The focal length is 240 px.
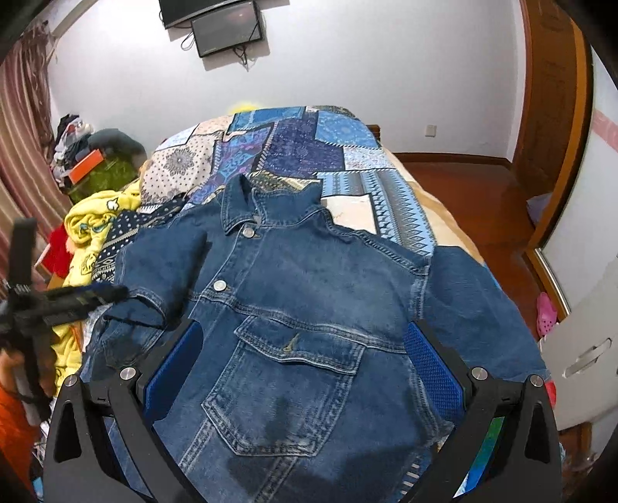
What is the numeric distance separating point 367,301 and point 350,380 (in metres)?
0.095

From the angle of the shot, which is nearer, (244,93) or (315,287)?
(315,287)

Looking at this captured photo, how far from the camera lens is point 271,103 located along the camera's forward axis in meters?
1.278

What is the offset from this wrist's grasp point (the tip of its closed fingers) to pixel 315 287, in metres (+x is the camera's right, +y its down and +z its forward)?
(0.017, 0.001, 0.159)

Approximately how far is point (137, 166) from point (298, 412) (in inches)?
81.11

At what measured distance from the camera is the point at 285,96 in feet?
4.080

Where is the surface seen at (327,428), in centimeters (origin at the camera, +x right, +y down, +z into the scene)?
(2.1, 13.5, 15.1)

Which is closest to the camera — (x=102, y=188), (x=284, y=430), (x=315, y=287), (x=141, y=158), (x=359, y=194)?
(x=284, y=430)

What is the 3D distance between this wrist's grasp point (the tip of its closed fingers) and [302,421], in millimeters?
99

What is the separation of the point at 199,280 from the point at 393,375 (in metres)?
0.266

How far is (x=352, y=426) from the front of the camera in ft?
0.492

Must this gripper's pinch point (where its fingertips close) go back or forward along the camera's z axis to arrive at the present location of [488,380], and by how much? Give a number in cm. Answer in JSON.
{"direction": "back", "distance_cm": 7.4}

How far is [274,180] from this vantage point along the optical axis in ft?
1.605

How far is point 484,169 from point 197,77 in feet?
7.218

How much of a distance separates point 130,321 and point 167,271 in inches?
3.99

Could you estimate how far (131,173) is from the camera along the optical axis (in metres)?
1.436

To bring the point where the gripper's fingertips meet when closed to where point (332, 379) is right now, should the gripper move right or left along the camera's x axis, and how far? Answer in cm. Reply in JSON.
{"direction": "right", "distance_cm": 2.8}

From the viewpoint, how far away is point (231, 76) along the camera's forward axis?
1118mm

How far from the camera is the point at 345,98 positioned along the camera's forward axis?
1.245 meters

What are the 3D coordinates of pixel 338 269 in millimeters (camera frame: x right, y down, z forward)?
(48, 16, 302)

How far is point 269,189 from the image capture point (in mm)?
455

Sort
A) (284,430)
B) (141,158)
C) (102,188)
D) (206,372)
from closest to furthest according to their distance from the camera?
1. (284,430)
2. (206,372)
3. (102,188)
4. (141,158)

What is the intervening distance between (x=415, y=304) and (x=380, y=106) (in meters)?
1.523

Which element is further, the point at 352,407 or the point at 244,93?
the point at 244,93

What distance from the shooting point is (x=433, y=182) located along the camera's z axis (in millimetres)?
1335

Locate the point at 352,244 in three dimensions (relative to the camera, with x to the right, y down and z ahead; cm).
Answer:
(7.2, -1.6, 32.8)

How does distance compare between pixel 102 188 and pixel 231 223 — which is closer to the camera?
pixel 231 223
